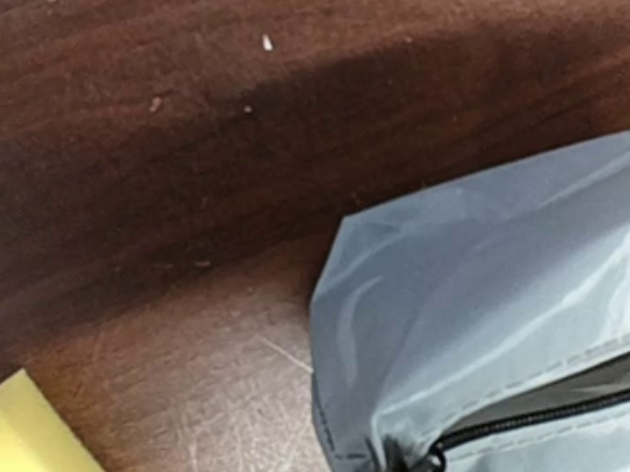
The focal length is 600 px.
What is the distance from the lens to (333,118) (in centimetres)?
18.5

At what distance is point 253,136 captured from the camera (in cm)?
18.3

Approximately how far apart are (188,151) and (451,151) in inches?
3.30

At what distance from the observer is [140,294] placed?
0.183 m

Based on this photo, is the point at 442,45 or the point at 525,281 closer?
the point at 525,281

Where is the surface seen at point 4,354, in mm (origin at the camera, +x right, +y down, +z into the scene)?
(-102, 39, 179)

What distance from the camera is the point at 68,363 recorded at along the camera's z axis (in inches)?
7.14

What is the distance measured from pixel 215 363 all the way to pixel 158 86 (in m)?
0.088

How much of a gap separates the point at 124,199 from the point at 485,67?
0.409 ft

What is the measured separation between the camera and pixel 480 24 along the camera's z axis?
188 mm

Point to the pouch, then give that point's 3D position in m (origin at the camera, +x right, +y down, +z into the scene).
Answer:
(600, 281), at (0.052, 0.009, 0.101)

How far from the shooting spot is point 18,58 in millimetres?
171

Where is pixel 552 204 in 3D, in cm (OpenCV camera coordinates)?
(5.4, -0.7, 12.9)

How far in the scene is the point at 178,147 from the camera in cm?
18.0

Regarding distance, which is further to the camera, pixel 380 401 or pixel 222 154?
pixel 222 154

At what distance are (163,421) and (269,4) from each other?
137 millimetres

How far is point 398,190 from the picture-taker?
0.622 feet
